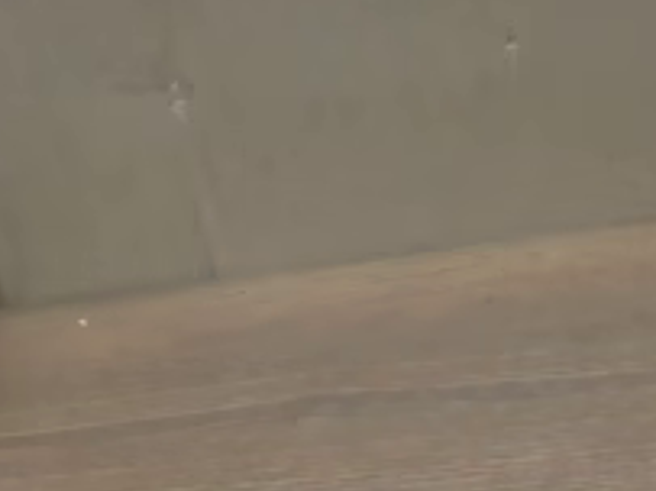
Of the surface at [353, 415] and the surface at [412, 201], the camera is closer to the surface at [353, 415].
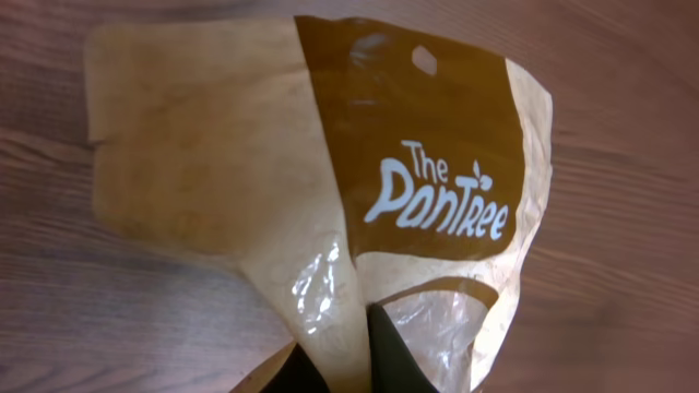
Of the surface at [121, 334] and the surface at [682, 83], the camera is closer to the surface at [121, 334].
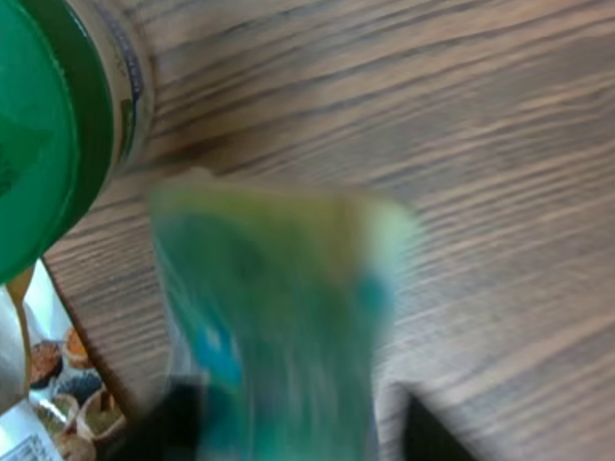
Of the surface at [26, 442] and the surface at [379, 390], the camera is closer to the surface at [26, 442].
